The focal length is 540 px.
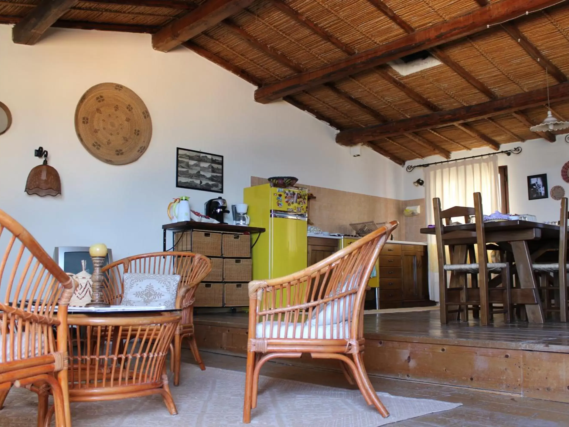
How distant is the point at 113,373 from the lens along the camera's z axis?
2.21m

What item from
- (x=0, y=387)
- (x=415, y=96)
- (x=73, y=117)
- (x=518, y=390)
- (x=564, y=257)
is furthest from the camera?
(x=415, y=96)

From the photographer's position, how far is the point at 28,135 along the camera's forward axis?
4944 mm

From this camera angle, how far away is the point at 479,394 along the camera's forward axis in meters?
2.72

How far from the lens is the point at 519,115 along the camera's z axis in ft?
22.7

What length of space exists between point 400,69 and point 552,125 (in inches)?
68.8

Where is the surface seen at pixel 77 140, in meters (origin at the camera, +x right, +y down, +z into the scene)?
(-2.01, -0.71, 5.24)

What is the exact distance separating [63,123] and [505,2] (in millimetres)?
4176

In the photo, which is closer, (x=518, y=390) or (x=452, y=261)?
(x=518, y=390)

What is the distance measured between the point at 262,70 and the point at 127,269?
143 inches

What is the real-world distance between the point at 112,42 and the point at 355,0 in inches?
98.7

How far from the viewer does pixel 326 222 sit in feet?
25.1

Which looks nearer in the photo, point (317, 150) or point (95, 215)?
point (95, 215)

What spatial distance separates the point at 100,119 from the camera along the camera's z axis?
17.7 feet

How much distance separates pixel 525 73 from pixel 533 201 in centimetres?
228

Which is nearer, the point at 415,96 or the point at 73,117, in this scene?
the point at 73,117

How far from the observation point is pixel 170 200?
19.4ft

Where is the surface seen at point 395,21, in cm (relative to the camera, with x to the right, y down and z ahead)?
(107, -185, 521)

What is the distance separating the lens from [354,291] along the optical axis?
2.36m

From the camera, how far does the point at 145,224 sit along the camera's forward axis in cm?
569

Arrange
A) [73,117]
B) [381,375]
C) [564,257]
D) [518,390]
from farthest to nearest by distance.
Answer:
[73,117] → [564,257] → [381,375] → [518,390]

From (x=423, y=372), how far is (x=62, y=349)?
6.61 ft

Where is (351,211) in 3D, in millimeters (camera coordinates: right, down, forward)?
(1002, -30, 8081)
